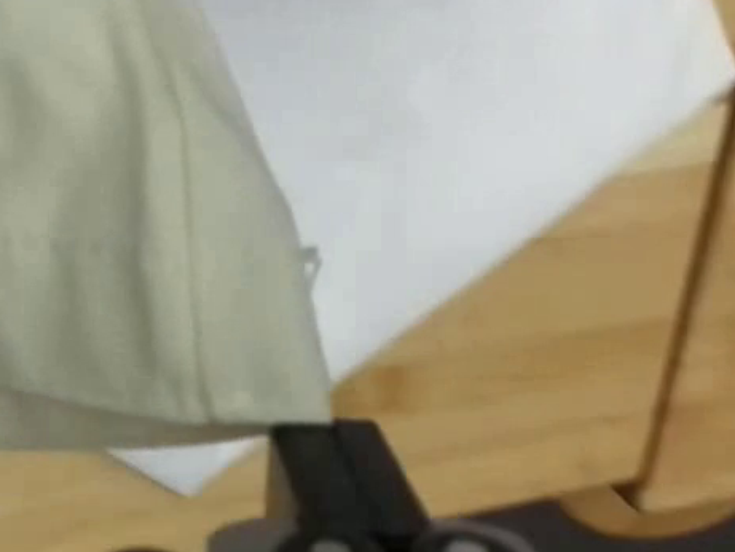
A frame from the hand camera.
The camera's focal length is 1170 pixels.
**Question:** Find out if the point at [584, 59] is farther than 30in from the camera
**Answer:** No.

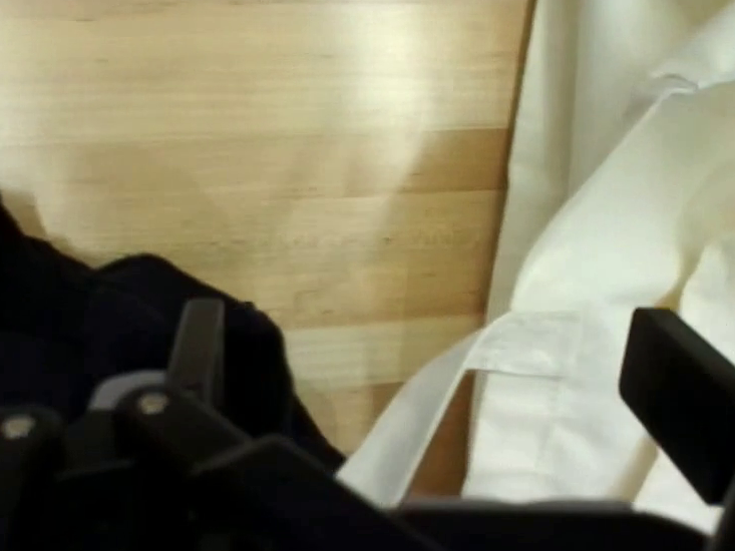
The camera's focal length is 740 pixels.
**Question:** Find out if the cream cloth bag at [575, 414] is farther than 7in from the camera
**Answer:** Yes.

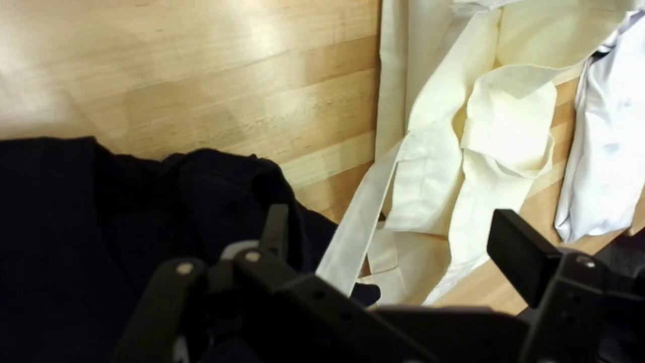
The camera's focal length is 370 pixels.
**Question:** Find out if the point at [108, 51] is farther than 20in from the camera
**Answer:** No.

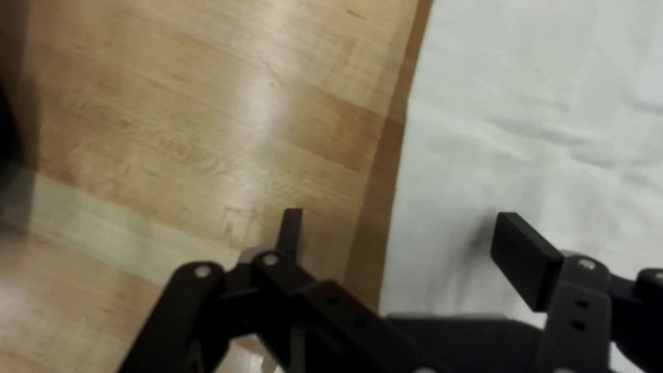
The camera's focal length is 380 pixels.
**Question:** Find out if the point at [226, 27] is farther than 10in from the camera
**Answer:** No.

